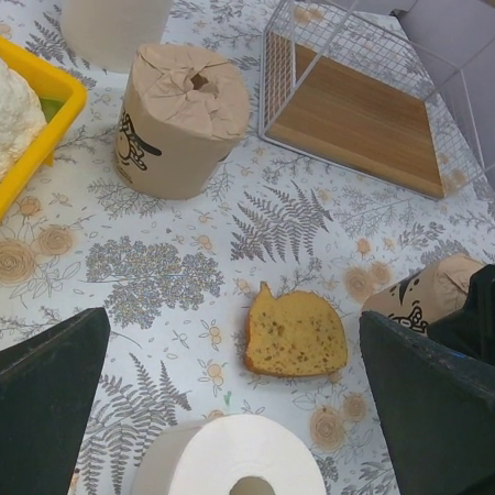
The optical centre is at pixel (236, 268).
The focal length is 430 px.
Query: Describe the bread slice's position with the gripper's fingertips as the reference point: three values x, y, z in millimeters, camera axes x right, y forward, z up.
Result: [58, 268, -41]
